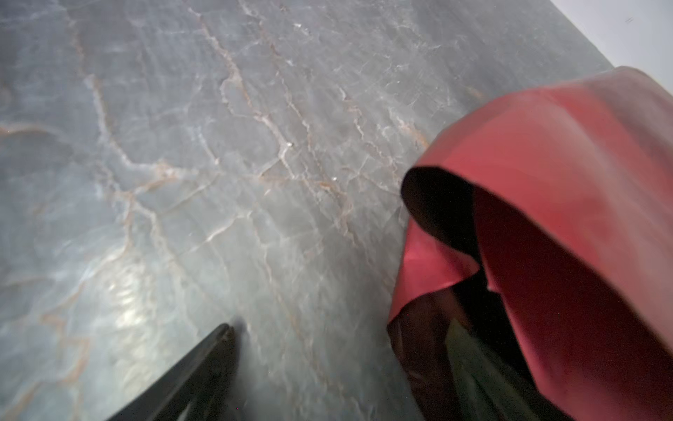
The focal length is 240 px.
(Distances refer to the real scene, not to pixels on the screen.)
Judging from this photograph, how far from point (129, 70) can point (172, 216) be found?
9.0cm

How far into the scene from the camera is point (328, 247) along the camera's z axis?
0.415ft

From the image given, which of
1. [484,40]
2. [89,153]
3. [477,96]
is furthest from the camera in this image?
[484,40]

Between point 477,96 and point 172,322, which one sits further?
point 477,96

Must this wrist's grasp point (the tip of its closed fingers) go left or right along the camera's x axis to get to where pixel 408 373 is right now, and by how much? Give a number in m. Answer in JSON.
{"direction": "right", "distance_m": 0.034}

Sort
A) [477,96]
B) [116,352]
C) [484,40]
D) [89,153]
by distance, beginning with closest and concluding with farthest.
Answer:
1. [116,352]
2. [89,153]
3. [477,96]
4. [484,40]

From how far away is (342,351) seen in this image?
10.9 centimetres

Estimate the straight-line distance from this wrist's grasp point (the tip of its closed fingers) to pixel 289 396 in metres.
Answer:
0.03

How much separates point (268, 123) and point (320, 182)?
4.8cm

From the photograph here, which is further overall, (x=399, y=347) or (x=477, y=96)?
(x=477, y=96)

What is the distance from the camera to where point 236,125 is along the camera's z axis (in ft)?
0.46

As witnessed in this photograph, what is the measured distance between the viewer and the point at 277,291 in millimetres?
111

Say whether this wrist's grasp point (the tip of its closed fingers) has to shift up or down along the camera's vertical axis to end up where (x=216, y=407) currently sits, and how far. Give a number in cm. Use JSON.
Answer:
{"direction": "down", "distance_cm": 1.8}

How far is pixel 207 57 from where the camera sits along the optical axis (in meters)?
0.15

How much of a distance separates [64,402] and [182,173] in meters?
0.09

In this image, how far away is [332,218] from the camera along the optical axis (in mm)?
134

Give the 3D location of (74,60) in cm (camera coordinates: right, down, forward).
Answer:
(-14.3, -7.2, 12.7)

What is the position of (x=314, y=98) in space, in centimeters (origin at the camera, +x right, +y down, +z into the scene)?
(-1.8, -6.8, 16.6)

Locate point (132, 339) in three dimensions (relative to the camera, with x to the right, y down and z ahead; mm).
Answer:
(-79, 49, 90)

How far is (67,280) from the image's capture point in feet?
0.30

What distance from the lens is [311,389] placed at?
0.10 m

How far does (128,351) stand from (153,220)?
0.161 feet

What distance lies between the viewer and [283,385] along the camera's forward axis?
98 millimetres

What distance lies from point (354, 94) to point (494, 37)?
242mm

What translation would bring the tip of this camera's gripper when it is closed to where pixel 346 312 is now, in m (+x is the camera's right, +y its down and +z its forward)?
(0.004, 0.000, 0.022)

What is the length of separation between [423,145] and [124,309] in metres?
0.19
